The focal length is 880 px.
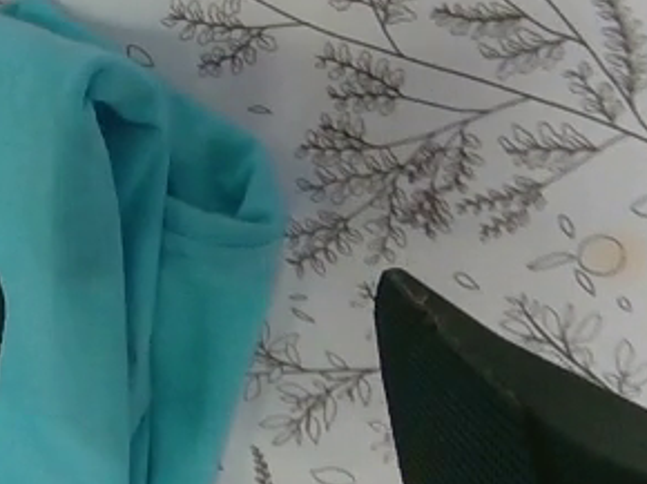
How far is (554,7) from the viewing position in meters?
0.176

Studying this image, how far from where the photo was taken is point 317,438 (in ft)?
0.710

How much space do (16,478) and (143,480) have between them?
0.030 m

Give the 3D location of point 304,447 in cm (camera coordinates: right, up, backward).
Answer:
(-0.5, -4.9, -21.8)

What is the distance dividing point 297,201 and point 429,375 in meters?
0.084

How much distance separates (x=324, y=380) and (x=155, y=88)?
0.266ft

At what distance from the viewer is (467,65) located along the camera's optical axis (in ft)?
0.597

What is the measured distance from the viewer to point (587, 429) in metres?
0.086

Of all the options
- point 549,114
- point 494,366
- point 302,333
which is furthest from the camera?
point 302,333

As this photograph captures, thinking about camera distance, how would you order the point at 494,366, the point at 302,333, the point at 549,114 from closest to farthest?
the point at 494,366, the point at 549,114, the point at 302,333

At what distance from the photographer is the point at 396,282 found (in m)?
0.143

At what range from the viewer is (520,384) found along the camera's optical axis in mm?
99

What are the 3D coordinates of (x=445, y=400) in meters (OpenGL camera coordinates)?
(0.014, -0.019, -0.112)

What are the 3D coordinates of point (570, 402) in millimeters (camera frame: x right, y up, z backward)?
(25, -16, -95)

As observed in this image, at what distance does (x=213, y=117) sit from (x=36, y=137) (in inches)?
1.52

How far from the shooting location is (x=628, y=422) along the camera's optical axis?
90mm

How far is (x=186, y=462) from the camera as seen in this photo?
0.688 ft

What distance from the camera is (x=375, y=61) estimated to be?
18.4 cm

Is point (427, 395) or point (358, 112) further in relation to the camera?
point (358, 112)

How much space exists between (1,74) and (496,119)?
0.102m

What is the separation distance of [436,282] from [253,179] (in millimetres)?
47

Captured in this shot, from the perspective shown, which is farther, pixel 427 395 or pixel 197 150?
pixel 197 150

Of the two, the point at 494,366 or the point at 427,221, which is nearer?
the point at 494,366
